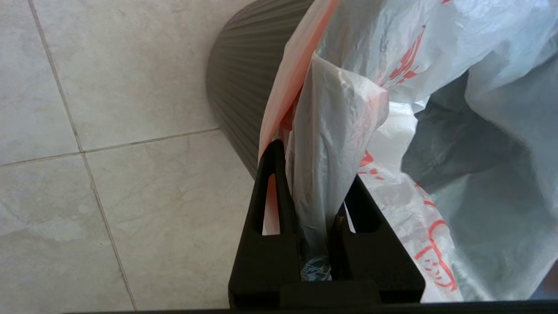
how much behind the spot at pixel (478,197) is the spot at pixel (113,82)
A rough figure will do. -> By about 88 mm.
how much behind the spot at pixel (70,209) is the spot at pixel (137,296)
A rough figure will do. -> By about 74 mm.
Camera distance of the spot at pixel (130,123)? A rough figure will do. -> The camera is 326 mm from the spot at pixel (130,123).
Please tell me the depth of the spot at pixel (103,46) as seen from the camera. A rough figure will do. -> Roughly 292 mm from the viewpoint.
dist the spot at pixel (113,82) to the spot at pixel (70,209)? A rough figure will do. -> ~158 mm
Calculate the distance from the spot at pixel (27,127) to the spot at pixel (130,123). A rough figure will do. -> Looks like 94 mm.
